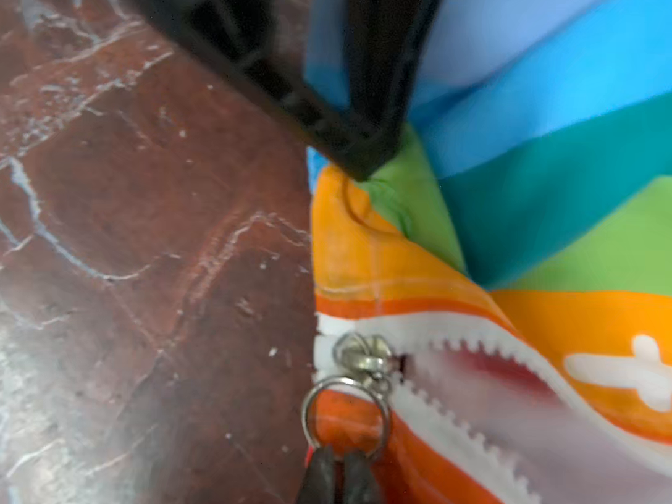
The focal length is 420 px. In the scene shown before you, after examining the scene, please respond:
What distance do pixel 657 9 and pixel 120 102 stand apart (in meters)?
0.13

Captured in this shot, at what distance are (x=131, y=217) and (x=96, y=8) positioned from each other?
0.195ft

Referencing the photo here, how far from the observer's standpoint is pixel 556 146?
0.09 meters

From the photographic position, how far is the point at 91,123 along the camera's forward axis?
0.11 m

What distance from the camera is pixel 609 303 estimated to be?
0.371 ft

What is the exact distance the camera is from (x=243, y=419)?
0.11m

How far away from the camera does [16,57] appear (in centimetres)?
11.1

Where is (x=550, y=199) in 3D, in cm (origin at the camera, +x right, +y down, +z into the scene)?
(5.0, -1.2, 9.7)

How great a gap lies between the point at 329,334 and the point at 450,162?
5.2cm

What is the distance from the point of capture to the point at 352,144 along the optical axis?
10.0cm

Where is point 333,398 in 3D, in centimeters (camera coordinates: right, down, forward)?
(-0.1, 3.3, 10.4)

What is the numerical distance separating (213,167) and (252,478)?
7.9 centimetres

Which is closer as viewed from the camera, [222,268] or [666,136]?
[666,136]

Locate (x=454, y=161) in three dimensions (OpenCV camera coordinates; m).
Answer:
(0.031, -0.022, 0.109)

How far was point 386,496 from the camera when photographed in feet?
0.32

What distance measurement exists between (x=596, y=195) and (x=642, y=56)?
0.03 metres

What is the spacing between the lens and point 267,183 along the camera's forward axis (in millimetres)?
121

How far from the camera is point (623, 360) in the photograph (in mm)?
113

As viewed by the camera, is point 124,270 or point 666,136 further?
point 124,270

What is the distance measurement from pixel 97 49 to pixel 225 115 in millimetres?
39

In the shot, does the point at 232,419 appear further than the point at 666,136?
Yes
